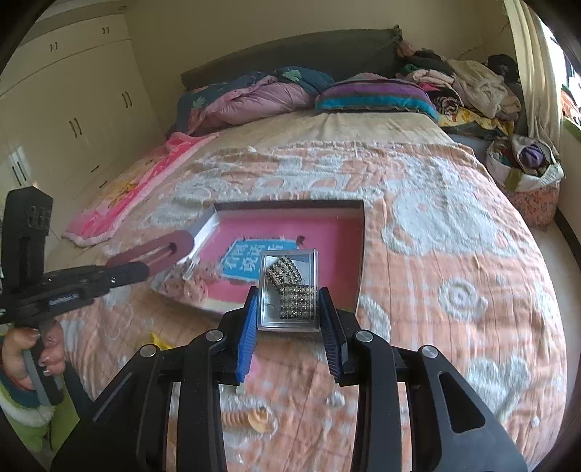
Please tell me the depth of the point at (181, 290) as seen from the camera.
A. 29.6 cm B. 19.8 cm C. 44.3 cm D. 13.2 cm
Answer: A. 29.6 cm
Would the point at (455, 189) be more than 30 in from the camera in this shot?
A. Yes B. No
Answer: B. No
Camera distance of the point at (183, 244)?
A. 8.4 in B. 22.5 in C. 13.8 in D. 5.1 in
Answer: A. 8.4 in
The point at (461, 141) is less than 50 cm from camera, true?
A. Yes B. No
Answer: B. No
